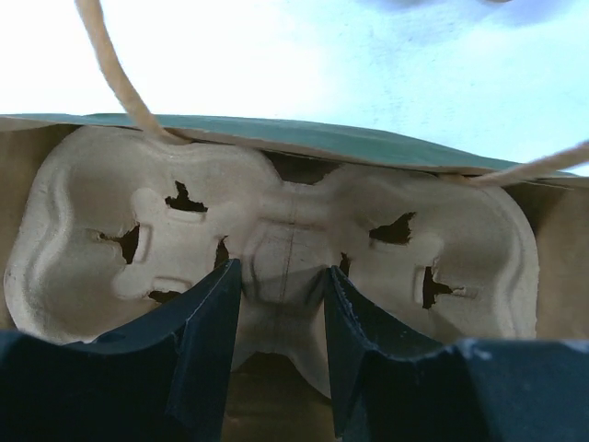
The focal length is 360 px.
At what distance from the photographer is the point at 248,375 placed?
0.509 feet

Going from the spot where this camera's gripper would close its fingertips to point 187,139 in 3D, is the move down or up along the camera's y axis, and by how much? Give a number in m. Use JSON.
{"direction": "up", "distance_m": 0.049}

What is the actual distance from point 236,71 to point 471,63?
0.714ft

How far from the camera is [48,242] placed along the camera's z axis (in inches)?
5.43

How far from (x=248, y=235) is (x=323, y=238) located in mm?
30

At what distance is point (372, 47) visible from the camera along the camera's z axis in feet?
1.077

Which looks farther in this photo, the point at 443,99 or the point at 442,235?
the point at 443,99

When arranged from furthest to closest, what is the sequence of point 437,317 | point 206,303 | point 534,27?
point 534,27
point 437,317
point 206,303

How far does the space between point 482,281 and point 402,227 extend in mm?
41

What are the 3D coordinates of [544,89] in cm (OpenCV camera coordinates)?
(23.8, -12.8, 33.8)

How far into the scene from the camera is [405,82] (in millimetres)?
336

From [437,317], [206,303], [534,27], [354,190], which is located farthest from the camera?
[534,27]

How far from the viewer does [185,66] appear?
333 mm

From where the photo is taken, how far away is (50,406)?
3.8 centimetres

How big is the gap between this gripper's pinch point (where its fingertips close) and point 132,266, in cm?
6.4

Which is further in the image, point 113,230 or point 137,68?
point 137,68

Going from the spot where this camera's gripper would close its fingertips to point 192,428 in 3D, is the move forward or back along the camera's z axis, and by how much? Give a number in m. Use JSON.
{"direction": "back", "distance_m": 0.070}

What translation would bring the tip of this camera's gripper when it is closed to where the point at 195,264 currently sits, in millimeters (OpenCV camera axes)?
(-37, 0, 6)

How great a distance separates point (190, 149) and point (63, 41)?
29.2 centimetres

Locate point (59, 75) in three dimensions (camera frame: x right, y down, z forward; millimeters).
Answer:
(-218, -140, 334)

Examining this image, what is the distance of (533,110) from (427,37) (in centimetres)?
12.6

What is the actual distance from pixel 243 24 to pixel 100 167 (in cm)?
24.5

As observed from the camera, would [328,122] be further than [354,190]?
Yes

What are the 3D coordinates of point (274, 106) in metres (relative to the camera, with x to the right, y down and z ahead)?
(-0.017, -0.112, 0.342)

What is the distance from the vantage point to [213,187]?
5.70 inches

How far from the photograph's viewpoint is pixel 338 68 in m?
0.333

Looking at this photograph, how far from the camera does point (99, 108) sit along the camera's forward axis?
1.123 feet
